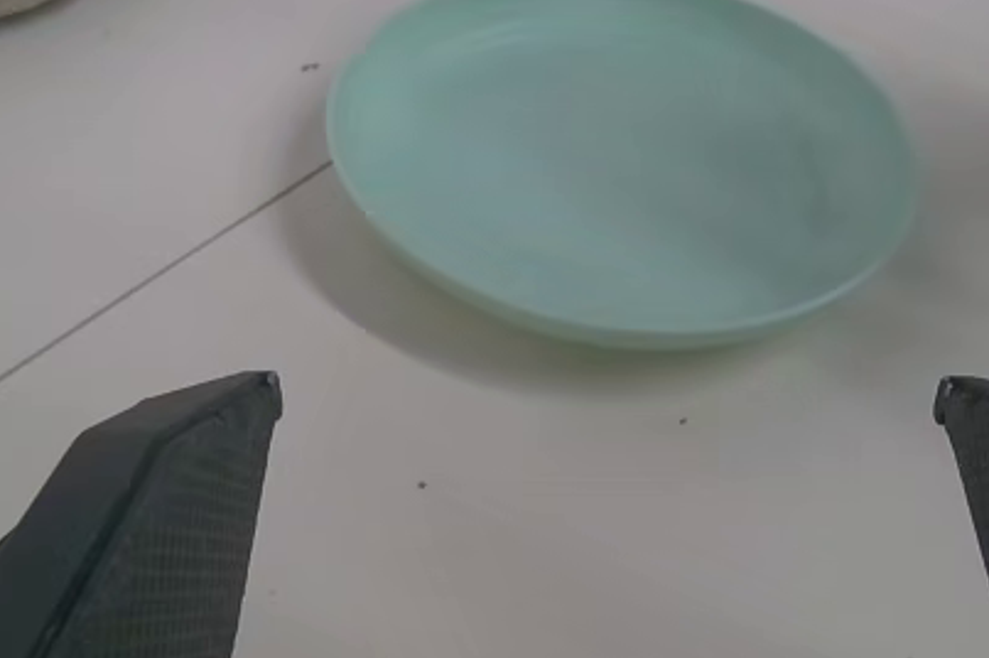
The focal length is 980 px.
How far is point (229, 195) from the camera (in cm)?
31.3
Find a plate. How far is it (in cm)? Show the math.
Location: (619, 146)
Edges: (326, 120), (917, 201)
Span in the image = sqrt((917 - 326)^2 + (201 - 120)^2) = 597 px
Actual span ≈ 18.7 cm
Depth = focal length * actual span / span in the image = 980 * 18.7 / 597 = 30.7 cm
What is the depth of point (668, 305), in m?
0.28
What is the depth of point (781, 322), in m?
0.27
